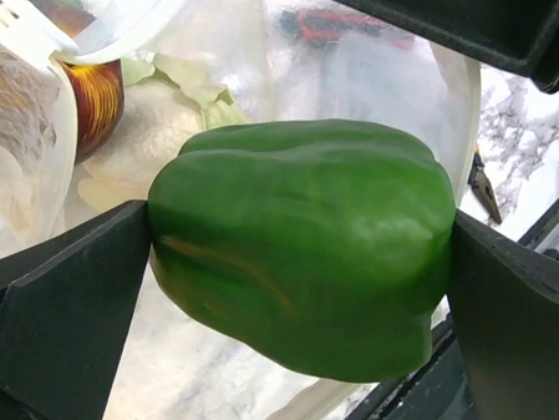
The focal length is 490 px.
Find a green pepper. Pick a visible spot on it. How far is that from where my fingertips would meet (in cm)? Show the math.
Where the fingertips would meet: at (289, 221), depth ≈ 14.9 cm
Green pepper: at (300, 233), depth ≈ 11.5 cm
Forward = object depth − fingertip depth = 11.5 − 14.9 = -3.4 cm
Right of the fingertips ≈ 0.4 cm
Down from the fingertips ≈ -0.1 cm
Total distance = √(forward² + right² + down²) = √((-3.4)² + 0.4² + (-0.1)²) = 3.4 cm
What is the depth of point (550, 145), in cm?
64.3
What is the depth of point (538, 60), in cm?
11.8
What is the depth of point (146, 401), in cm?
32.2
